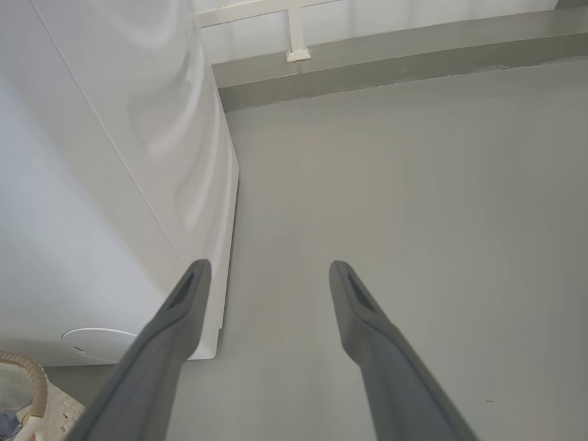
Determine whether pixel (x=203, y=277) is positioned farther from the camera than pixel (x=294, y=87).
No.
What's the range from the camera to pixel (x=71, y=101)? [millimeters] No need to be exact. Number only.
163
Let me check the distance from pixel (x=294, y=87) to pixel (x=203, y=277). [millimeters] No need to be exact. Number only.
923
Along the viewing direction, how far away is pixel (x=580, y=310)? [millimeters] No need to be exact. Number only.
407
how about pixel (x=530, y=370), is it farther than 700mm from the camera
No.
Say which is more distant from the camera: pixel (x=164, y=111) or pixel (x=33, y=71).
pixel (x=164, y=111)
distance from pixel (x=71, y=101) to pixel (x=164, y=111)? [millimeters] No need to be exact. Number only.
139
